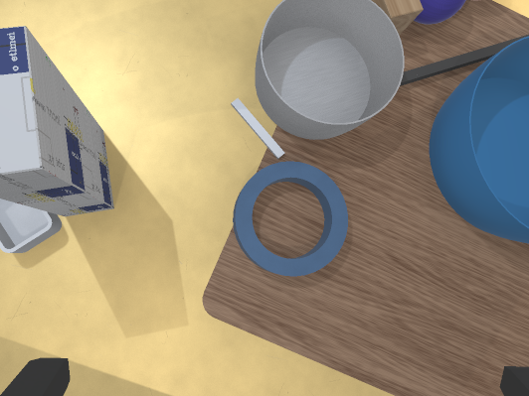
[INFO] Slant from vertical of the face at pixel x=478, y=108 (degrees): 90 degrees
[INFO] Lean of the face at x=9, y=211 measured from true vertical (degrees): 90 degrees
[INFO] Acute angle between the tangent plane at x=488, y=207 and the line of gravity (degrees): 2 degrees
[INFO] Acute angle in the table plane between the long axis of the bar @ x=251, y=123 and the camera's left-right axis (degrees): 49 degrees
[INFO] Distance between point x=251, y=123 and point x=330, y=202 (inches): 4 inches
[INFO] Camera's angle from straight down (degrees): 12 degrees
